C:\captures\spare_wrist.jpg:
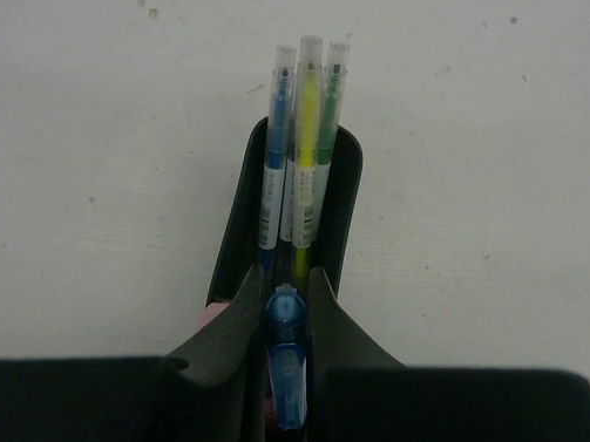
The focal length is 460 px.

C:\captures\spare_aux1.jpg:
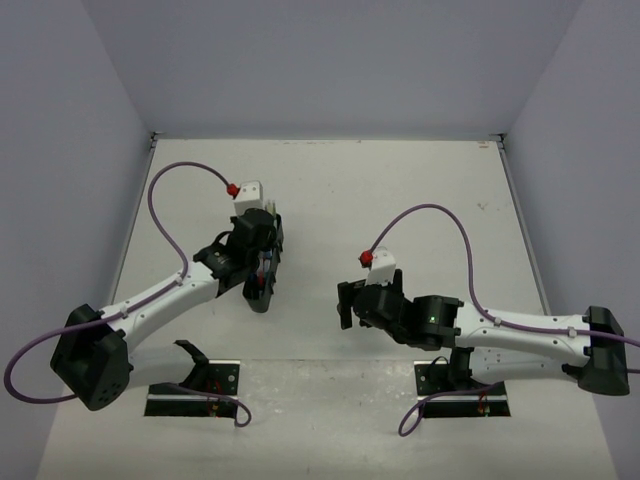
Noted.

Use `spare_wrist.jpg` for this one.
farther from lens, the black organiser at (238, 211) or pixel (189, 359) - the black organiser at (238, 211)
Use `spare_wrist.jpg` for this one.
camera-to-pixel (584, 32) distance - 343 mm
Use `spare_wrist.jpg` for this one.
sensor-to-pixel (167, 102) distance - 302 mm
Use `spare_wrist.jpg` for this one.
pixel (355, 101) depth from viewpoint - 314 mm
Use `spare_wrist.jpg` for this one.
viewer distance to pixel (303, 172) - 201 mm
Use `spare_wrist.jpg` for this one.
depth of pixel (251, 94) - 308 mm
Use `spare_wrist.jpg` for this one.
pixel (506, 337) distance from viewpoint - 293 mm
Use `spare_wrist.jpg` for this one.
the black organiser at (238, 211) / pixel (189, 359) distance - 123 mm
